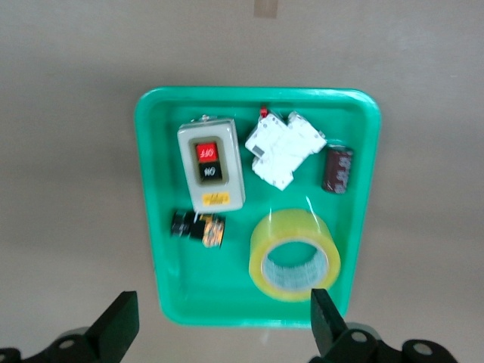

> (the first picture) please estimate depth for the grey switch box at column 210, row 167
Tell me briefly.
0.306 m, roughly.
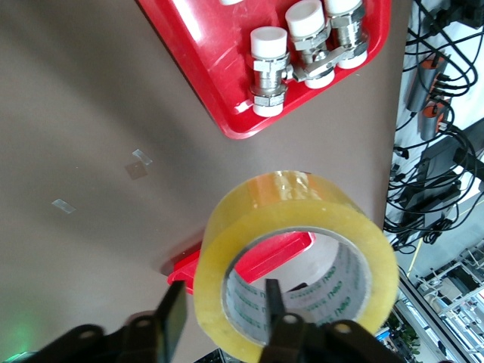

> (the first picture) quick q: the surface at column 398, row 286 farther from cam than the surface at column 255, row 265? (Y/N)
Y
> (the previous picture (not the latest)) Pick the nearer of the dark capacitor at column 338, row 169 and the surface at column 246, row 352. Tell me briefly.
The dark capacitor at column 338, row 169 is closer to the camera.
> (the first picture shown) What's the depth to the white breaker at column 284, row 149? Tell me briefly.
Looks like 0.312 m.
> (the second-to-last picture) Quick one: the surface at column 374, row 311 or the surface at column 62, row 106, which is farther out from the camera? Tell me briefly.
The surface at column 374, row 311 lies farther out.
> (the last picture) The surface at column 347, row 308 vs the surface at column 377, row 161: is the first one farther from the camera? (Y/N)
N
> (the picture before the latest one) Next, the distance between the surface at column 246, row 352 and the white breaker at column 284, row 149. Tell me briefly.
The distance is about 0.365 m.
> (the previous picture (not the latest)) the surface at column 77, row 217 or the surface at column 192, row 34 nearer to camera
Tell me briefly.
The nearer one is the surface at column 192, row 34.
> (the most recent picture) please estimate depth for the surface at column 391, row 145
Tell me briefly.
Its depth is about 0.657 m.
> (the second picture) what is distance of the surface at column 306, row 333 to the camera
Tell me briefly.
I'd say 0.112 m.
